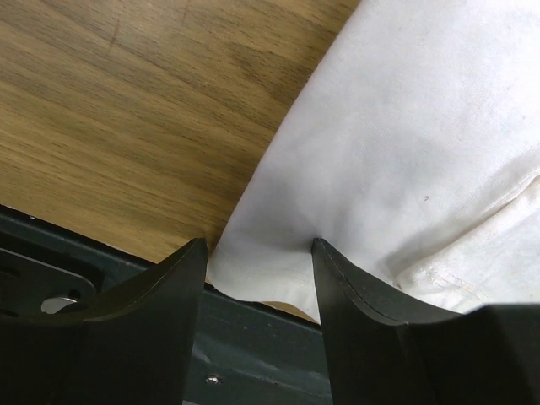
Prompt: Estimate how far from the lens pixel (333, 266) is.
Response: Approximately 4.3 inches.

Prompt: Estimate how far from the lens pixel (180, 52) is.
Response: Approximately 4.2 inches.

Prompt: Estimate how far from the lens pixel (360, 267) is.
Response: Approximately 6.0 inches.

Prompt: Estimate how far from the lens pixel (441, 165) is.
Response: Approximately 4.7 inches.

Prompt: Estimate how far from the lens pixel (453, 86) is.
Response: Approximately 4.1 inches.

